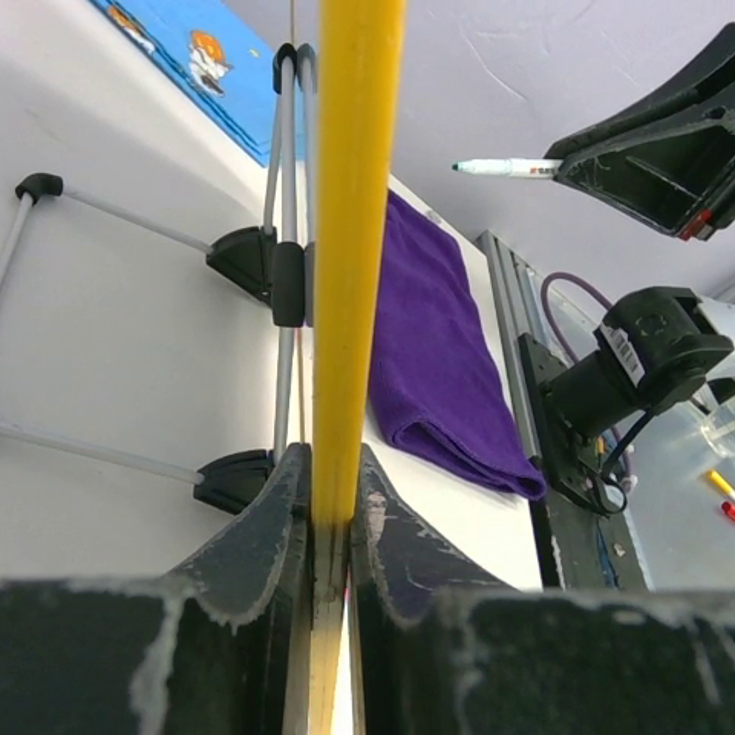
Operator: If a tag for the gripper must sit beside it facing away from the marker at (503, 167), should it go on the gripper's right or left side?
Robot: left
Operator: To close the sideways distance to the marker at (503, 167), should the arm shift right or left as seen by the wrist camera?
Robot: right
